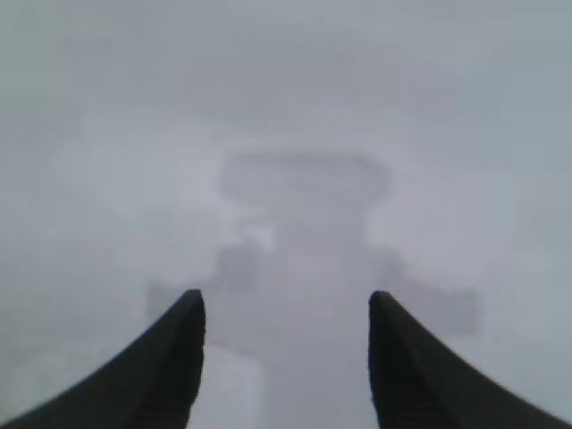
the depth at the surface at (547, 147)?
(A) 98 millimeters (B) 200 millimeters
B
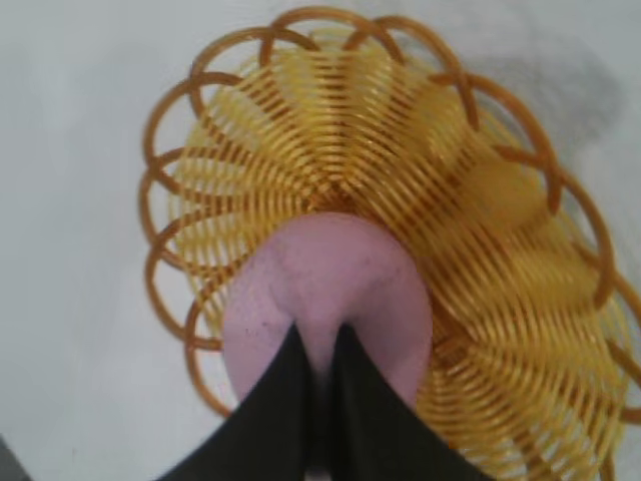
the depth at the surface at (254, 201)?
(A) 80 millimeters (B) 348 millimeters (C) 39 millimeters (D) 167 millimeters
D
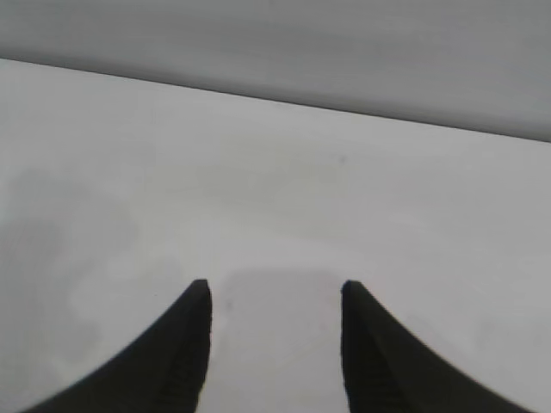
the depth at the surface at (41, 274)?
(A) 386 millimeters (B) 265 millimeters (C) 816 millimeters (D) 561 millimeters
B
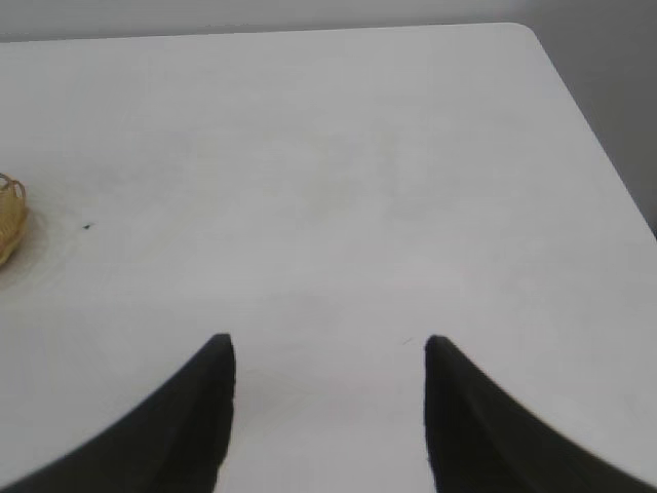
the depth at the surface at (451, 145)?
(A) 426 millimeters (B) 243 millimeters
A
